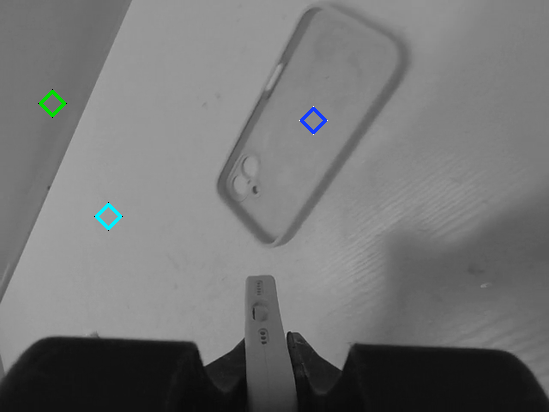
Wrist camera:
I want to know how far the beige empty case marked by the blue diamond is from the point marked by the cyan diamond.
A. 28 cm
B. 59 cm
A

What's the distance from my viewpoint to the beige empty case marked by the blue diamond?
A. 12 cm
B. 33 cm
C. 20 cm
C

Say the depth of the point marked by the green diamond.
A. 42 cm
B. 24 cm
A

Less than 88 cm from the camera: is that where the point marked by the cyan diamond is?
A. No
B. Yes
B

